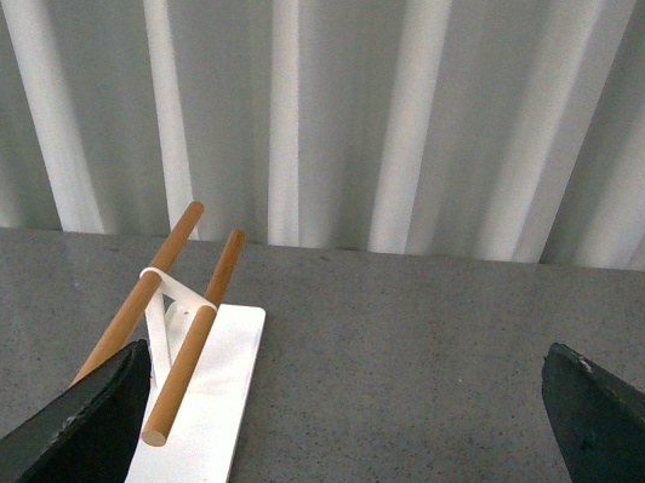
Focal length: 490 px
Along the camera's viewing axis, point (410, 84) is 57 cm out.
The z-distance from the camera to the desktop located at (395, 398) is 45 cm.
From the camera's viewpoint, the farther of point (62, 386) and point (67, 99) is point (67, 99).
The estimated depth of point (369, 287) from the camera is 62 cm.
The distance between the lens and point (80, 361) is 46 cm.
